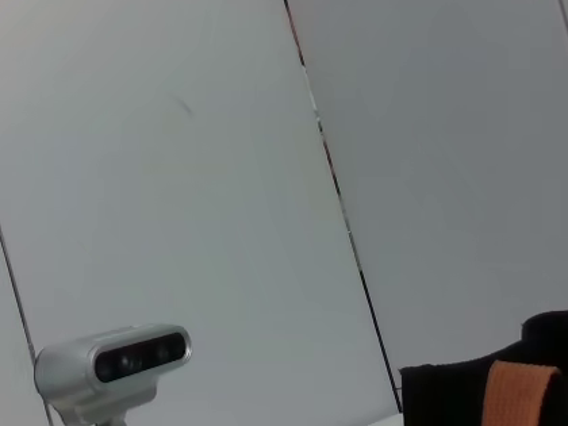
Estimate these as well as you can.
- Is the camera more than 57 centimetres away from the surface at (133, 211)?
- Yes
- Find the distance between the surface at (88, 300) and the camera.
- The camera's distance to the surface at (88, 300) comes out to 85.0 centimetres.
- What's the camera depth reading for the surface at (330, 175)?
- The scene depth at the surface at (330, 175) is 97.1 centimetres.
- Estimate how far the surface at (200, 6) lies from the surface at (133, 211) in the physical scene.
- The Euclidean distance from the surface at (133, 211) to the surface at (200, 6) measures 25.1 centimetres.
